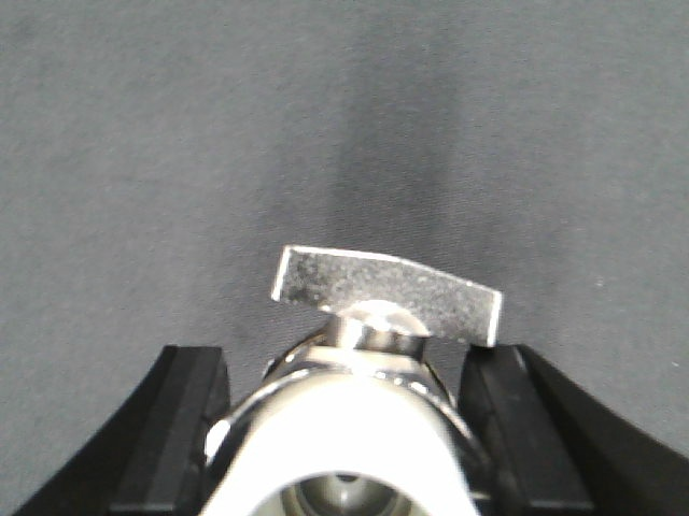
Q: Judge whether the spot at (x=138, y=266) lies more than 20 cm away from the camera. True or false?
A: true
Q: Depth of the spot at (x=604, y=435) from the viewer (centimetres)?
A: approx. 8 cm
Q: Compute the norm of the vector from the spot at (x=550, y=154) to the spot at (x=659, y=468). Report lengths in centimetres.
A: approx. 22 cm
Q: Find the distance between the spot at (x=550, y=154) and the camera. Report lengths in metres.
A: approx. 0.27 m
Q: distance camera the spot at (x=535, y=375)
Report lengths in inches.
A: approx. 4 in
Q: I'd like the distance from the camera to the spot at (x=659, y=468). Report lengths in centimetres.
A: approx. 7 cm
